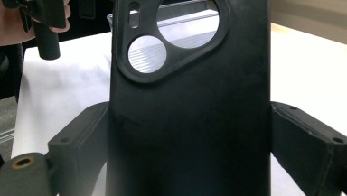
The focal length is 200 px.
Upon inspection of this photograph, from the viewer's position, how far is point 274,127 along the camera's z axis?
0.081 metres

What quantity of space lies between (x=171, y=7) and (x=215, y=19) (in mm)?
96

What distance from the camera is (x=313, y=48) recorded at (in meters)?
0.360

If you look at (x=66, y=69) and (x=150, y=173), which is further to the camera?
(x=66, y=69)

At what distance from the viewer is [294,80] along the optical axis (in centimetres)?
28.7

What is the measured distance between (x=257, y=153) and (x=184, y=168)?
3.0cm

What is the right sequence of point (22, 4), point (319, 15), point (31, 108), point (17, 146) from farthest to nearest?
1. point (319, 15)
2. point (31, 108)
3. point (17, 146)
4. point (22, 4)

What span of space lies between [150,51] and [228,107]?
249mm

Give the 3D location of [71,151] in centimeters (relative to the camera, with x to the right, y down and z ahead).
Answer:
(-3.3, 1.7, 6.2)

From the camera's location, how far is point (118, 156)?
0.085 metres

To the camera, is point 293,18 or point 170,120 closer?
point 170,120

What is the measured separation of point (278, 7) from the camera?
4.876 ft

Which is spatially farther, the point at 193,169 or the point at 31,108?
the point at 31,108

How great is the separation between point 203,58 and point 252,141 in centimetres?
3.9

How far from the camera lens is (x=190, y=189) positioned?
0.255 feet

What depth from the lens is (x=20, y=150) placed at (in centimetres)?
21.0

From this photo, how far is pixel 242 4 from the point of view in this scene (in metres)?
0.081

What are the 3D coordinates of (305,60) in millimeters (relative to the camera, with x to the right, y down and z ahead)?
(219, -62, 329)

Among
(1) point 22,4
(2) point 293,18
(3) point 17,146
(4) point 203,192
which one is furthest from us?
(2) point 293,18

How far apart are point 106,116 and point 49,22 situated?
0.094 metres

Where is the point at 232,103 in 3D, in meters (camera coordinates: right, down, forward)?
(0.025, 0.002, 0.082)

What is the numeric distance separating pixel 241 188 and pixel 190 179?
0.020m

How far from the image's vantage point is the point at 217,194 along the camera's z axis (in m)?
0.076
